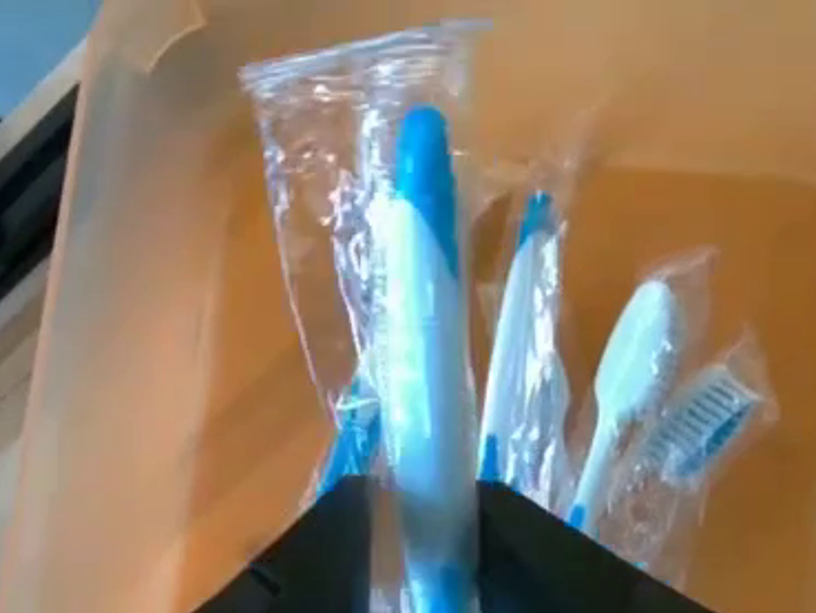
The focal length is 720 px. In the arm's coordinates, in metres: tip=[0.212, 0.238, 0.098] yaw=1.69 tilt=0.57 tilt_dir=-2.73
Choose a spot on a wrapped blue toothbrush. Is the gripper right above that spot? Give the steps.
Wrapped blue toothbrush: at (423, 516)
Going straight down, the gripper lands at: (422, 524)
Error right in the image ≈ 0.001 m
Error up in the image ≈ 0.001 m
Image right, in the arm's axes = (cos(yaw), sin(yaw)) = (cos(1.69), sin(1.69)) = (-0.119, 0.993)
Image up, in the arm's axes = (-sin(yaw), cos(yaw)) = (-0.993, -0.119)
Move = error right · image right + error up · image up = 0.001 · (-0.119, 0.993) + 0.001 · (-0.993, -0.119) = (-0.001, 0.001) m
Target = tip + move = (0.212, 0.238) + (-0.001, 0.001) = (0.211, 0.239) m
Length of the move = √((-0.001)² + 0.001²) = 0.001 m
Lined up (within 0.02 m)? 0.001 < 0.02, so yes
